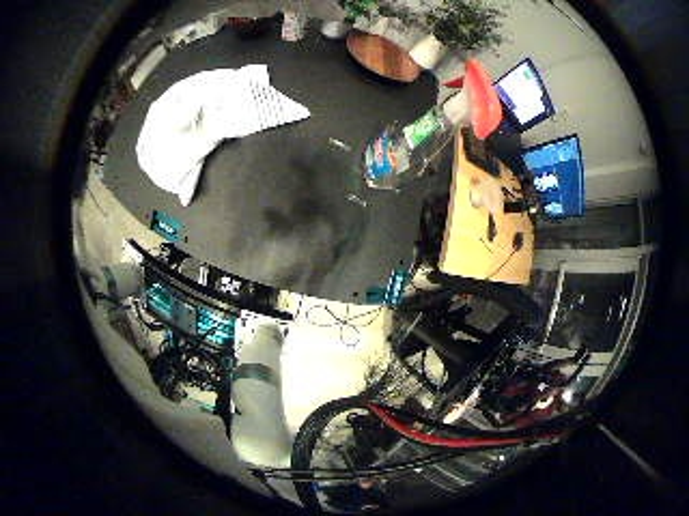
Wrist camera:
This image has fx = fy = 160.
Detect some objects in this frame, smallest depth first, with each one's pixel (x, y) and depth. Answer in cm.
1. clear plastic bottle: [397, 158]; 23.4 cm
2. wooden desk: [466, 250]; 50.1 cm

